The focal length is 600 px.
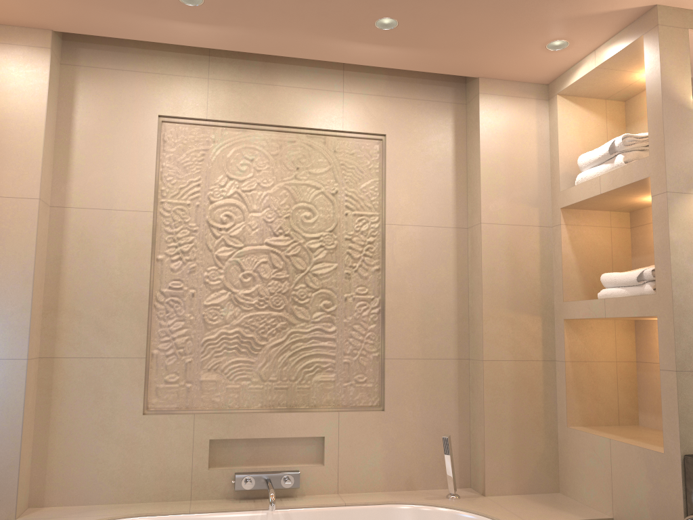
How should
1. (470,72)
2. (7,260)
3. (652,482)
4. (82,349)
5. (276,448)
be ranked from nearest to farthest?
(652,482) → (7,260) → (82,349) → (276,448) → (470,72)

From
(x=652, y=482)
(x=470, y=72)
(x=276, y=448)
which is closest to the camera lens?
(x=652, y=482)

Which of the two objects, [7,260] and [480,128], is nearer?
[7,260]

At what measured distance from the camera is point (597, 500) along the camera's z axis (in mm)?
2495

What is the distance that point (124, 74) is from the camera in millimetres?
2702

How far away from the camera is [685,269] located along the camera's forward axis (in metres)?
2.15

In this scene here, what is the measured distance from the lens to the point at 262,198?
2799 millimetres

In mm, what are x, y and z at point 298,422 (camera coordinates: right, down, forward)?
(-214, 730, 2692)

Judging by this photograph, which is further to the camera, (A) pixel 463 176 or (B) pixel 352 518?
(A) pixel 463 176

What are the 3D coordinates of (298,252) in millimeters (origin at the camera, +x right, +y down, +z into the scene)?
(-223, -36, 2805)

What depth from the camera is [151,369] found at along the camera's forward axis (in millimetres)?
2609

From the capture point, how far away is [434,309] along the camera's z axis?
289 centimetres

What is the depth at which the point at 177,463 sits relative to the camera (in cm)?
256

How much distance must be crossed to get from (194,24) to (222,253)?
0.98 metres

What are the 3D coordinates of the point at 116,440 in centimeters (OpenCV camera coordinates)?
(-97, 76, 252)

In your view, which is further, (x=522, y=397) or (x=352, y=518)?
(x=522, y=397)

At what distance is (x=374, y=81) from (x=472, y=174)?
2.18 feet

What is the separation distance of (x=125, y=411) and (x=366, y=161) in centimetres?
157

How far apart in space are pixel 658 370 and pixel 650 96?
3.99 feet

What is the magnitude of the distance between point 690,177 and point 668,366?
694mm

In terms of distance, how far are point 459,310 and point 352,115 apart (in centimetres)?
108

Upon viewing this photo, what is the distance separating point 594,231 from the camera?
287cm

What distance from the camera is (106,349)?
255 centimetres
